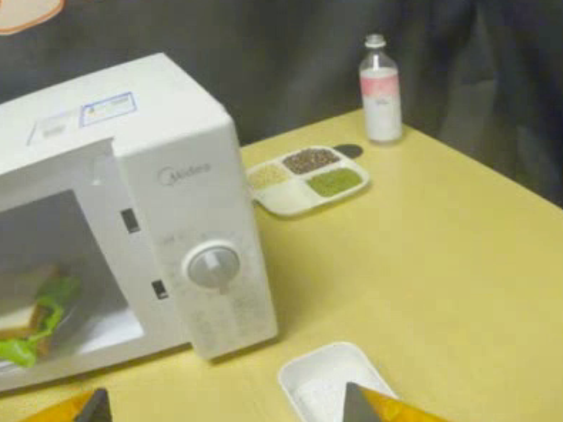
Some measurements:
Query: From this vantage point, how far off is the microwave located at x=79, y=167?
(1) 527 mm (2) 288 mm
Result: 2
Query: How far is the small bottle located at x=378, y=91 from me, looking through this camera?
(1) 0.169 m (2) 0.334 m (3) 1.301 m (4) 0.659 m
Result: 4
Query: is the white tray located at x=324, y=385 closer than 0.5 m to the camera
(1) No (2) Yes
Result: 2
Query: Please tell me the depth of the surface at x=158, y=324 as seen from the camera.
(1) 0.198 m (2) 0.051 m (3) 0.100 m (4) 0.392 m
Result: 4
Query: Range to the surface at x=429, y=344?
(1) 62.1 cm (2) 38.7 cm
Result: 2
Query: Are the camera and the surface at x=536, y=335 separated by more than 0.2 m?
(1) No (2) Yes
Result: 2
